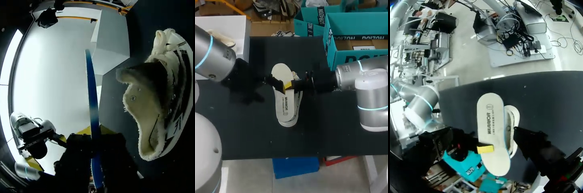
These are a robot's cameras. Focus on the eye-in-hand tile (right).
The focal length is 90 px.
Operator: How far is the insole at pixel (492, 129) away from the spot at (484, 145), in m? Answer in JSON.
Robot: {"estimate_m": 0.048}
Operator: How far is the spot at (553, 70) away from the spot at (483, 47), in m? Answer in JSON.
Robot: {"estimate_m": 0.991}
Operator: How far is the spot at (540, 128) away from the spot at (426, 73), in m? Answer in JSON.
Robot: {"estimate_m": 3.292}
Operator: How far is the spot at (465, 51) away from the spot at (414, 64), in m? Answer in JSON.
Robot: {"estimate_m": 2.984}
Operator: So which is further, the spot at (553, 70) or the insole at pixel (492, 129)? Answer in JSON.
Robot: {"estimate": "spot at (553, 70)"}
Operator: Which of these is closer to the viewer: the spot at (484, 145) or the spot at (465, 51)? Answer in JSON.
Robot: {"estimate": "spot at (484, 145)"}
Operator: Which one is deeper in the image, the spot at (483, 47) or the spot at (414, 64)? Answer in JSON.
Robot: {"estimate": "spot at (414, 64)"}
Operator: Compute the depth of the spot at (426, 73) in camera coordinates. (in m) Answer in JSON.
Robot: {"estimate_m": 2.387}
